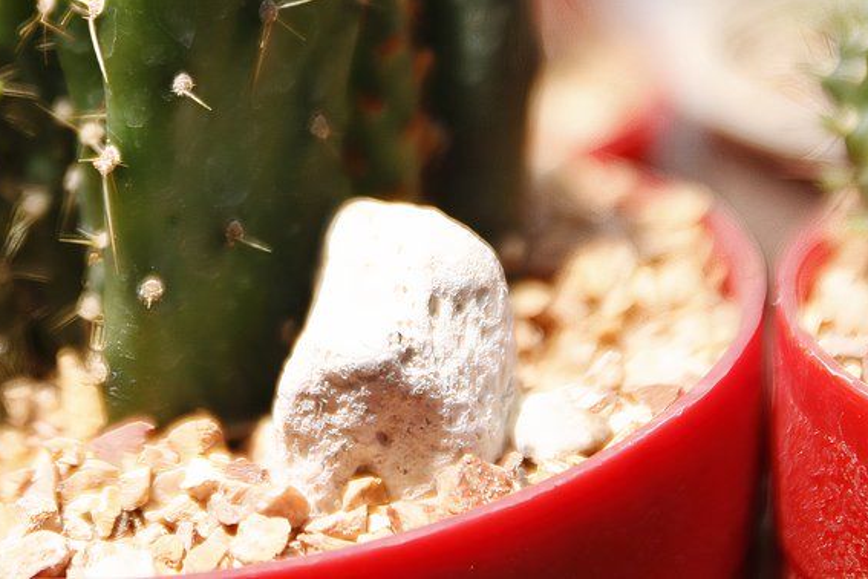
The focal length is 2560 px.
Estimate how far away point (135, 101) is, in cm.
22.4
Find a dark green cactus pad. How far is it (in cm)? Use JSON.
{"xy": [219, 0], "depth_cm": 22.2}
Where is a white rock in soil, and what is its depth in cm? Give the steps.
Pixel: (397, 354)
Edges: (337, 498), (446, 215)
Apparent span = √((446 - 337)² + (498 - 215)²) = 303 px
Actual span ≈ 2.6 cm
Distance from the camera = focal length · actual span / apparent span = 2560 · 2.6 / 303 = 22.0 cm
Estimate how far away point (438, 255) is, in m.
0.22
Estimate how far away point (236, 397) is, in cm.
23.8
